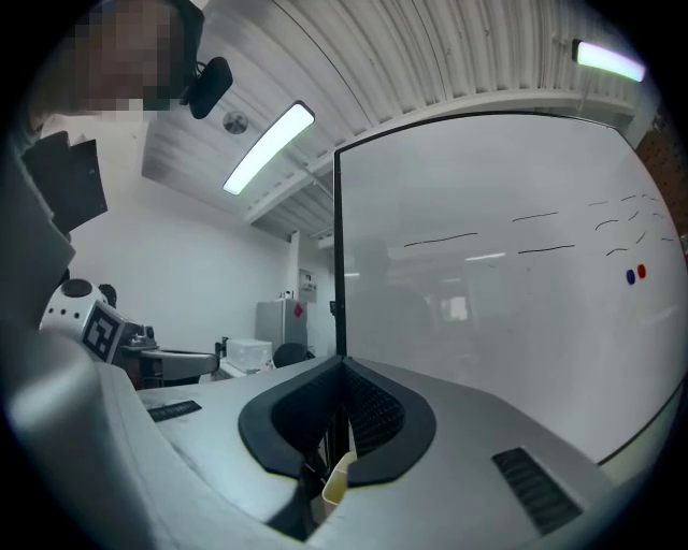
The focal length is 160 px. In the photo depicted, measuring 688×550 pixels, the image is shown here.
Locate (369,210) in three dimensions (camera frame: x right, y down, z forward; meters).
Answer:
(0.051, -0.132, 0.323)

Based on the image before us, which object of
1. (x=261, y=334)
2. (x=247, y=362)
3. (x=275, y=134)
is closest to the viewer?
(x=275, y=134)

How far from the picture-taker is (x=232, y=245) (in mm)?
2136

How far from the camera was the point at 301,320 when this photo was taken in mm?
2240

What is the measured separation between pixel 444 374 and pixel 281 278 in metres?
2.891

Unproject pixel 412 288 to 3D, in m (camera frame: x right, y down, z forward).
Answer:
(0.108, 0.024, 0.249)

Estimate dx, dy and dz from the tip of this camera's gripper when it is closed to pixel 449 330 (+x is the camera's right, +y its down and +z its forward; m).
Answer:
(0.162, 0.031, 0.101)

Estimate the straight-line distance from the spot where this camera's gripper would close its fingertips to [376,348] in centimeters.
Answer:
16.8

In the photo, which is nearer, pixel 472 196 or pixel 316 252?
pixel 472 196

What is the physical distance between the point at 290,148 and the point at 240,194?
3.591 feet

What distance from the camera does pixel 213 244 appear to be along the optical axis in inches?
74.48

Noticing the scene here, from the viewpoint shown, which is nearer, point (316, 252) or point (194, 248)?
point (194, 248)

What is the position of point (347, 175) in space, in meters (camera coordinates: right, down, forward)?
(0.008, -0.251, 0.379)

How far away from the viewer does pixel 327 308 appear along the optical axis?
3.338 metres

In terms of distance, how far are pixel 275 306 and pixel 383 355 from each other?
2.092m

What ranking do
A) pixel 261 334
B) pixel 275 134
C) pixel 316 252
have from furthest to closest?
pixel 316 252 > pixel 261 334 > pixel 275 134

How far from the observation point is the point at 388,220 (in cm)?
29.7

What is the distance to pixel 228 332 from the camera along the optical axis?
6.101 feet

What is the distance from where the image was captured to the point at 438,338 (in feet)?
0.695

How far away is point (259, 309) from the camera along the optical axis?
2.204 meters

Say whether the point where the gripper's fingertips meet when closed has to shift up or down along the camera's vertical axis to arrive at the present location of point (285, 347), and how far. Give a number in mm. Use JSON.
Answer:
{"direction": "down", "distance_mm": 371}

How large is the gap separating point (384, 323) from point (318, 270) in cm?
316.0

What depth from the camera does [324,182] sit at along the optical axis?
2.011 metres

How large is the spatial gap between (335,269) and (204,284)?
7.502 ft

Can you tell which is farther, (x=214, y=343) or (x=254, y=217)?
(x=254, y=217)

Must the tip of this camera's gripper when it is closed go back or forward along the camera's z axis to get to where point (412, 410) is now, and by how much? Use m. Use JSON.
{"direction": "back", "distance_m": 0.047}

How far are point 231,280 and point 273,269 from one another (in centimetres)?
76.8
